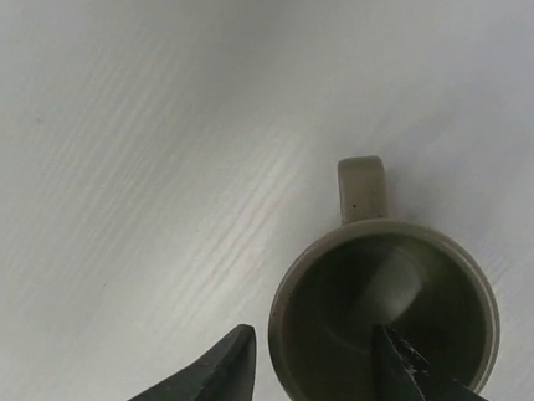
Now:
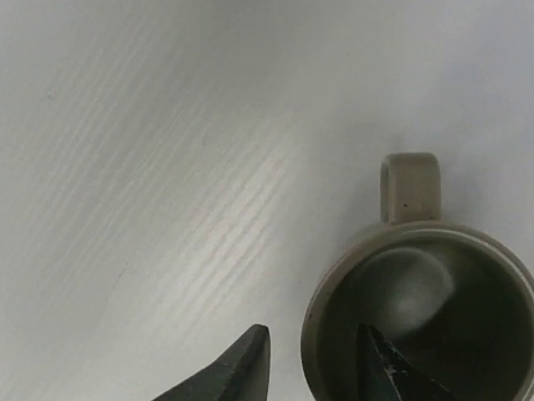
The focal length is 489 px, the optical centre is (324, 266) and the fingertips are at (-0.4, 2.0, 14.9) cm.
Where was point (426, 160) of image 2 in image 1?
[373, 164]
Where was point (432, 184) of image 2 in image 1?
[379, 186]
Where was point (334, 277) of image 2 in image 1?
[291, 278]
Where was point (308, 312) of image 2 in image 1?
[272, 310]
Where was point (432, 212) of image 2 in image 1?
[380, 212]
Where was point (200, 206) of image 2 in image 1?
[177, 219]
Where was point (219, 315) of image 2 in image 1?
[198, 319]
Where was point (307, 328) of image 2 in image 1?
[272, 326]
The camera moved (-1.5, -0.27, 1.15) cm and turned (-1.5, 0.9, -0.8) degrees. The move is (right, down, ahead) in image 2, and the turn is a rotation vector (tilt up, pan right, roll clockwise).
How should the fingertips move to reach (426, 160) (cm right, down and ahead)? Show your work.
In image 1: (373, 164)
Lens distortion: small
Corrected for the turn = (373, 164) rotated by (1.5, -0.9, 0.8) degrees = (367, 151)
Disparity in x = 367 − 426 = -59 px
Pixels from centre = 367 − 324 = 43 px
Depth = (focal length × move right − pixels from centre × move ahead) ÷ disparity = (489 × (-1.5) − 43 × 1.15) ÷ (-59) = (-733.5 − 49.45) ÷ (-59) = -782.95 ÷ (-59) = 13.3 cm
Right of the camera = (x − centre x) × depth ÷ focal length = (426 − 324) × 13.3 ÷ 489 = 2.8 cm
Down from the camera = (y − centre y) × depth ÷ focal length = (160 − 266) × 13.3 ÷ 489 = -2.9 cm
Offset = (right, down, depth) − fingertips = (2.8, -2.9, 13.3) − (-0.4, 2.0, 14.9) = (3.2, -4.9, -1.6) cm
Is that point where the fingertips would close? no
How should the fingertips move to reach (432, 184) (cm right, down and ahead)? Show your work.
In image 1: (379, 186)
Lens distortion: small
Corrected for the turn = (379, 186) rotated by (1.5, -0.9, 0.8) degrees = (373, 174)
Disparity in x = 373 − 432 = -59 px
Pixels from centre = 373 − 324 = 49 px
Depth = (focal length × move right − pixels from centre × move ahead) ÷ disparity = (489 × (-1.5) − 49 × 1.15) ÷ (-59) = (-733.5 − 56.35) ÷ (-59) = -789.85 ÷ (-59) = 13.4 cm
Right of the camera = (x − centre x) × depth ÷ focal length = (432 − 324) × 13.4 ÷ 489 = 3.0 cm
Down from the camera = (y − centre y) × depth ÷ focal length = (184 − 266) × 13.4 ÷ 489 = -2.2 cm
Offset = (right, down, depth) − fingertips = (3.0, -2.2, 13.4) − (-0.4, 2.0, 14.9) = (3.4, -4.2, -1.5) cm
Is that point where the fingertips would close? no
